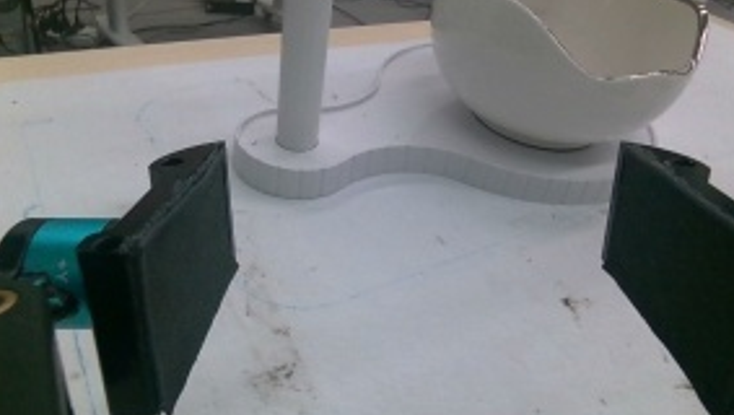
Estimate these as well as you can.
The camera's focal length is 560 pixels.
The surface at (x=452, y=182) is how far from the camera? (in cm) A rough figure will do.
Approximately 28cm.

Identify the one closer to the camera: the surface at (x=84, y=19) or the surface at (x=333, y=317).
The surface at (x=333, y=317).

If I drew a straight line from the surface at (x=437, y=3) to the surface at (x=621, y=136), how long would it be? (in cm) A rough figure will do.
Approximately 11cm.

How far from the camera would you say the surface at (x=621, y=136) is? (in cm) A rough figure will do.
Approximately 27cm.

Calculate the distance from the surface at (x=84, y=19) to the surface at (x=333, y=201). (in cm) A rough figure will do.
Approximately 175cm.

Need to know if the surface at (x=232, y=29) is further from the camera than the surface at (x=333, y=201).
Yes.

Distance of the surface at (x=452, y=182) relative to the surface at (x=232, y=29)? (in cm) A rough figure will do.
Approximately 175cm.

